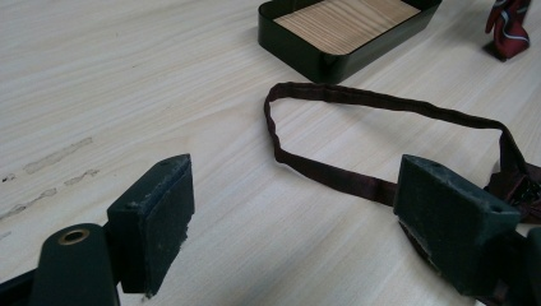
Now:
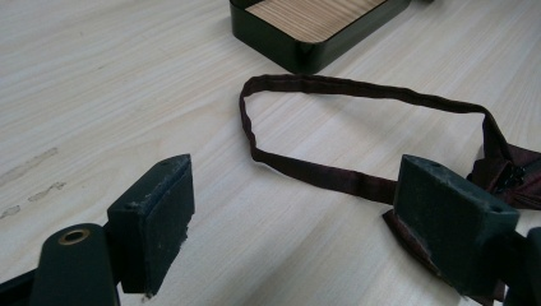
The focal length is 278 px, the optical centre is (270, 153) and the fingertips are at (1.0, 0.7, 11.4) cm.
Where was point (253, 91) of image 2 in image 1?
[277, 97]
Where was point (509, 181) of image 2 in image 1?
[525, 195]
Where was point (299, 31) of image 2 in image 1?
[322, 43]
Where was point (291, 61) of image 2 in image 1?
[314, 72]
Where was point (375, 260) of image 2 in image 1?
[392, 263]
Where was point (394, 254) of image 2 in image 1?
[410, 259]
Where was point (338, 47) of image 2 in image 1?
[359, 61]
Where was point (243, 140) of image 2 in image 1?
[267, 142]
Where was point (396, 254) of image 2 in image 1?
[412, 259]
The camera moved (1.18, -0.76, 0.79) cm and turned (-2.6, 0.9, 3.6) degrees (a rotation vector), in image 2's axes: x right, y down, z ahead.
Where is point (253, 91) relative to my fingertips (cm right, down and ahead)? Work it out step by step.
In image 1: (277, 97)
Lens distortion: small
Without the rotation = (277, 97) rotated by (2.6, -0.9, -3.6) degrees = (269, 84)
Parallax in x = 269 - 253 = 16 px
Pixels from centre = 269 - 270 = -1 px
Depth = (focal length × move right - pixels from centre × move ahead) / parallax = (278 × 1.18 - (-1) × 0.79) / 16 = (328.04 - (-0.79)) / 16 = 328.83 / 16 = 20.6 cm
Right of the camera = (x - centre x) × depth / focal length = (253 - 270) × 20.6 / 278 = -1.3 cm
Down from the camera = (y - centre y) × depth / focal length = (91 - 153) × 20.6 / 278 = -4.6 cm
From the fingertips = (right, down, depth) - fingertips = (-1.3, -4.6, 20.6) - (1.0, 0.7, 11.4) = (-2.3, -5.3, 9.2) cm
Would the fingertips close on that exact spot? no
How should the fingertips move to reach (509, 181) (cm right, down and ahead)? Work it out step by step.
In image 1: (525, 195)
Lens distortion: small
Without the rotation = (525, 195) rotated by (2.6, -0.9, -3.6) degrees = (518, 166)
Parallax in y = 166 - 181 = -15 px
Pixels from centre = 166 - 153 = 13 px
Depth = (focal length × move down - pixels from centre × move ahead) / parallax = (278 × (-0.76) - 13 × 0.79) / (-15) = (-211.28 - 10.27) / (-15) = -221.55 / (-15) = 14.8 cm
Right of the camera ≈ 12.9 cm
Down from the camera ≈ 1.5 cm
From the fingertips = (right, down, depth) - fingertips = (12.9, 1.5, 14.8) - (1.0, 0.7, 11.4) = (11.9, 0.8, 3.4) cm
Would the fingertips close on that exact spot? no
